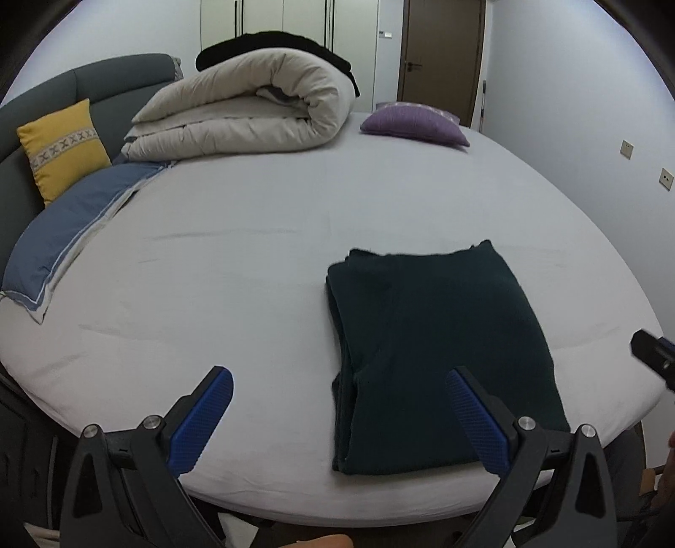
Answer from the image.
Of the rolled beige duvet seen at (253,110) and the dark green garment seen at (439,354), is the latter farther from the camera? Answer yes or no. no
Find the distance between the purple cushion seen at (414,124) and the camera. No need to be exact. Reply in plain English. About 79cm from the camera.
What's the camera's distance to the bed seen at (253,270)? No need to be exact. Reply in plain English. It's about 34cm away.
depth from camera for point (279,147)
No need to be exact. Reply in plain English. Point (279,147) sits about 68cm away.
how far away is point (324,324) from the camera in this shot
No need to be exact. Reply in plain English. 28cm or so.
